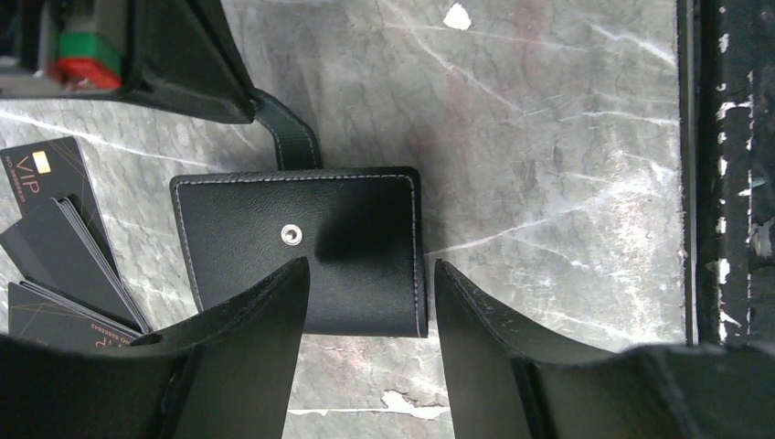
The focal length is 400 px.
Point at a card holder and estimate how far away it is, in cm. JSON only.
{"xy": [334, 217], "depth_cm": 15.8}
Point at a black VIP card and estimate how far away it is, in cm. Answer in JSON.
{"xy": [44, 166], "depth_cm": 20.8}
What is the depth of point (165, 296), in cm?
21.3
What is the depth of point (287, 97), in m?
0.170
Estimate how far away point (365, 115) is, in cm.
16.5
